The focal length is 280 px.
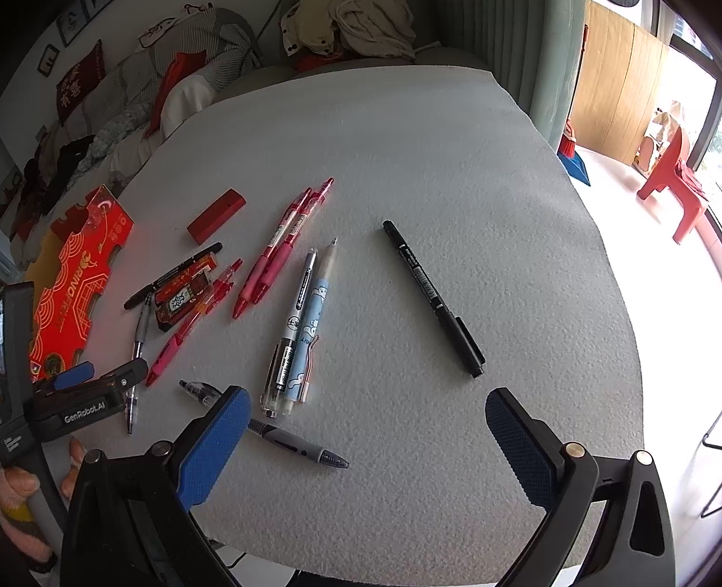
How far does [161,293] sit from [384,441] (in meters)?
0.239

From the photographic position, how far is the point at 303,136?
13.43 inches

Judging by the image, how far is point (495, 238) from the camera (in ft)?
0.705

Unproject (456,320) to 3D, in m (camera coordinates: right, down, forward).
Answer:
(0.064, 0.018, 0.181)

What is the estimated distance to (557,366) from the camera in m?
0.156

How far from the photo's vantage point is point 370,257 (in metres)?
0.222

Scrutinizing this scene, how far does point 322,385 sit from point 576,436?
17.8cm

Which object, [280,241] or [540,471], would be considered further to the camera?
[280,241]

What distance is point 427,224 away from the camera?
9.09 inches

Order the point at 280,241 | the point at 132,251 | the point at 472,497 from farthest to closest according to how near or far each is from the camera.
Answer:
the point at 132,251, the point at 280,241, the point at 472,497

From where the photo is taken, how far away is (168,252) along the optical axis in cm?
27.3

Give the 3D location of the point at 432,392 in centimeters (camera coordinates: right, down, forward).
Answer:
(4.4, 6.1, 16.5)

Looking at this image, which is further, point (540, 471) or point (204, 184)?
point (204, 184)

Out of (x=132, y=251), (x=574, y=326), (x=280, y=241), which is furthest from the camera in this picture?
(x=132, y=251)

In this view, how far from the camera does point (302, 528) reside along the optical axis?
5.09 inches

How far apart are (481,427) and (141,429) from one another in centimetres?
27.1

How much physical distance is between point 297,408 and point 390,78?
21.82 inches

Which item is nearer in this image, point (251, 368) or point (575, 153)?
point (251, 368)

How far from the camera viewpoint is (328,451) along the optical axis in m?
0.152

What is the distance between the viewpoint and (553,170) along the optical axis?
9.96 inches

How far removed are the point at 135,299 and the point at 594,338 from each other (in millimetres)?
432

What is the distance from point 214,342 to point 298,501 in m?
0.136

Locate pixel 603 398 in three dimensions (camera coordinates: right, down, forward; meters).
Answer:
(0.172, 0.072, 0.137)
